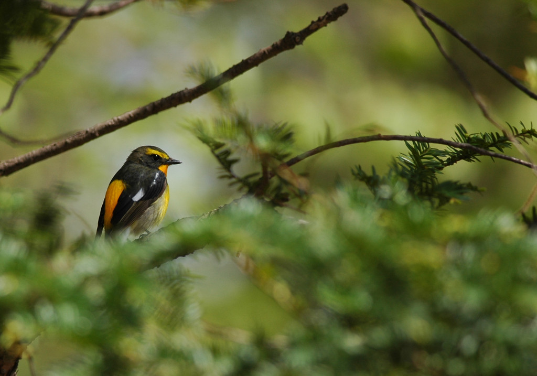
Q: Could you work out the distance between pixel (383, 251) and the bird at (136, 194) in inches? Reply in plain English.
A: Pixel (383, 251) and the bird at (136, 194) sit about 16.4 inches from each other.
Q: Compute the depth of the bird at (136, 194) in camera coordinates. Measure in inches. Reply in plain English.
A: The photo places the bird at (136, 194) at a depth of 27.8 inches.
Q: What's the distance to pixel (383, 251) from the camera position in inches? Reply in plain English.
A: From the lens, pixel (383, 251) is about 13.1 inches away.
Q: Check whether the distance from the camera to pixel (151, 178) is below 20 inches.
A: no
Q: what is distance of pixel (149, 194) to the camera
Measure in inches. Reply in plain English.
A: Looking through the camera, pixel (149, 194) is about 28.3 inches away.
Q: How far from the camera would you say pixel (335, 296) is in inches? Reply in plain English.
A: Relative to the camera, pixel (335, 296) sits at a depth of 13.1 inches.
